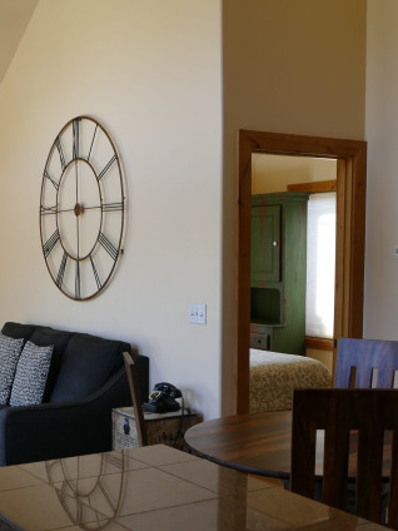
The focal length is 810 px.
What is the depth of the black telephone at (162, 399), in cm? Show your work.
Opposite edges: (142, 404), (182, 404)
Real span across the view ~ 21.4 cm
Span in pixels = 182 - 142 = 40 px
Depth = focal length * real span / span in pixels = 810 * 21.4 / 40 = 433.4 cm
